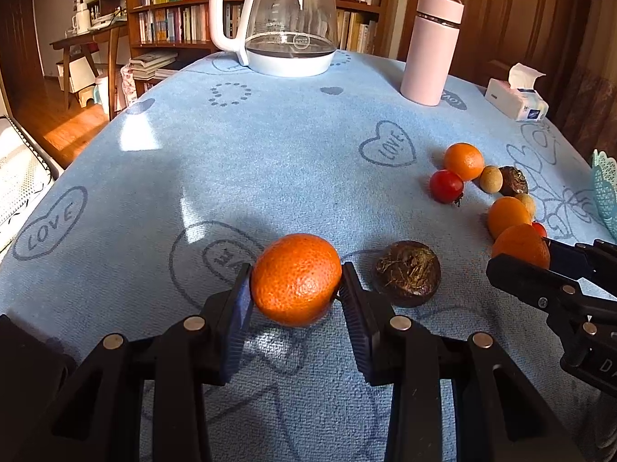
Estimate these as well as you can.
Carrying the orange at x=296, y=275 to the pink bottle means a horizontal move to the right in the frame.
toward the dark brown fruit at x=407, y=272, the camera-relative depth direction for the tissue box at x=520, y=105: closer
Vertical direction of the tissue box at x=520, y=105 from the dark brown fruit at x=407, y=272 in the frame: up
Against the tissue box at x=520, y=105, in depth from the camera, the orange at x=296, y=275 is closer.
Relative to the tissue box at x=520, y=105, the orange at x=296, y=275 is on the left in the image.
